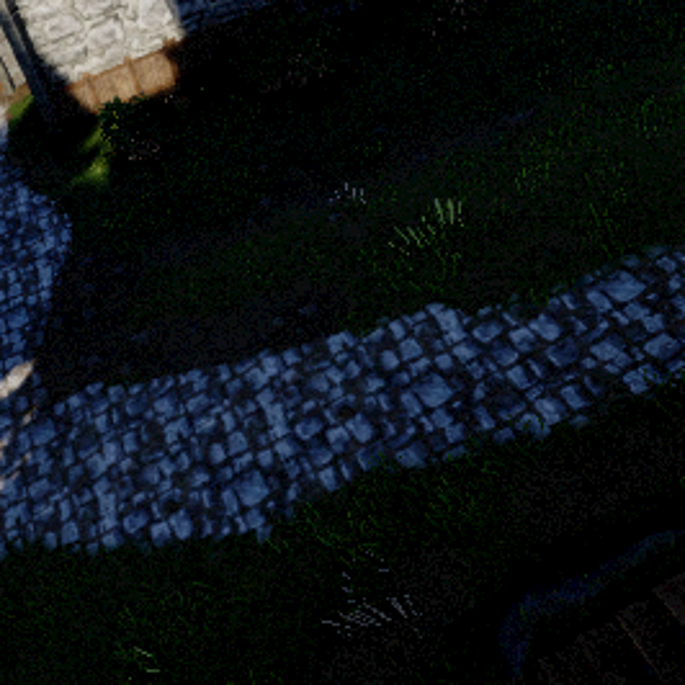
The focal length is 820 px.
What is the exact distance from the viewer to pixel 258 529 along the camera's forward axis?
11225 millimetres

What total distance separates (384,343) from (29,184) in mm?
9493

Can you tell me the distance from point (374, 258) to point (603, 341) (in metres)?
3.68

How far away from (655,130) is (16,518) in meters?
11.6

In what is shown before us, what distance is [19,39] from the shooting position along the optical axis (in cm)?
1602

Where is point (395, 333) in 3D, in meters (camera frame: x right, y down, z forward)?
(0.67, -0.17, 12.38)

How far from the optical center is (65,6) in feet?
53.2

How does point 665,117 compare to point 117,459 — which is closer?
point 117,459

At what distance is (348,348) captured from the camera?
1244 centimetres

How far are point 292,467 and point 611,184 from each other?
20.8 ft

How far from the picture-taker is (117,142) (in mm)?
17006

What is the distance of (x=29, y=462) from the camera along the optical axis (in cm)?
1276

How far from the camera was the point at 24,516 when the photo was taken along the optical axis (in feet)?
40.0

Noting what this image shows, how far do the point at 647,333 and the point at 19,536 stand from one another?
30.0 feet

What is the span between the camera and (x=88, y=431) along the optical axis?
42.2 feet

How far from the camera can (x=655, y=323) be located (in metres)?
11.3

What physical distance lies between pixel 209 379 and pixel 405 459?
3.39m

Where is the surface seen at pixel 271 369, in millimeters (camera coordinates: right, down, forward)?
(-1151, 389, 12600)

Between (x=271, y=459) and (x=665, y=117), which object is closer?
(x=271, y=459)

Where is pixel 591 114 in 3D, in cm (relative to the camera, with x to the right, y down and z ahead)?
(431, -416, 1562)
